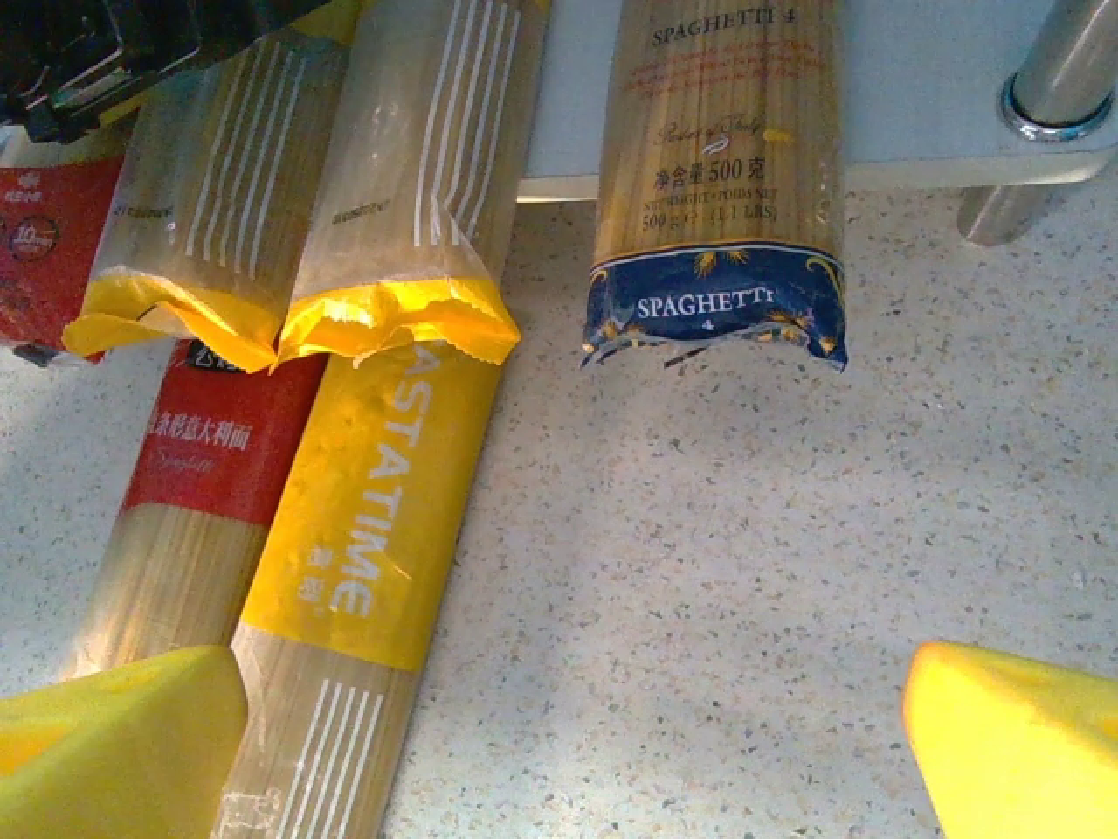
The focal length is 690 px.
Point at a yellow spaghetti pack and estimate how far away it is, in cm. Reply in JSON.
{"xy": [402, 266], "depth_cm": 22.0}
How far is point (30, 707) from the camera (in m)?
0.07
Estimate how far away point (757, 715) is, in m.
0.24
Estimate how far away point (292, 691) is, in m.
0.27
